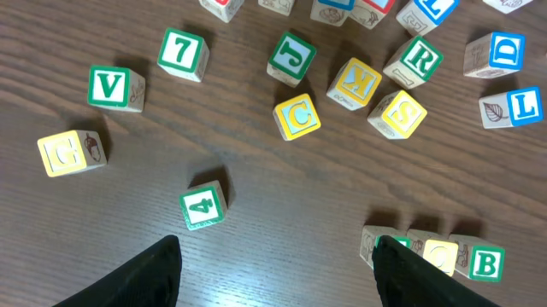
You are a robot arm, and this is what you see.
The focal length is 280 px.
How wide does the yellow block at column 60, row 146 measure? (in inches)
About 1.2 in.

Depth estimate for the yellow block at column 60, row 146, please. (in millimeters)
About 209 mm.

